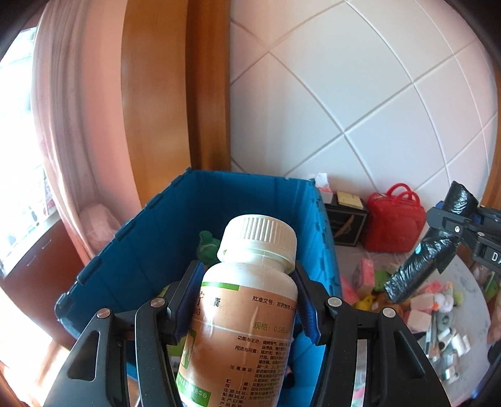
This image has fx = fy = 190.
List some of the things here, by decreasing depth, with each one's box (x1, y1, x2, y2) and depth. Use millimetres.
yellow notebook: [337, 191, 364, 210]; 693 mm
black box: [325, 193, 369, 246]; 680 mm
tissue box: [307, 173, 333, 204]; 658 mm
red handbag: [361, 183, 426, 253]; 588 mm
green plush toy: [196, 230, 220, 267]; 499 mm
pink box: [353, 258, 375, 299]; 489 mm
pink box: [340, 275, 359, 305]; 487 mm
blue plastic crate: [55, 169, 341, 407]; 420 mm

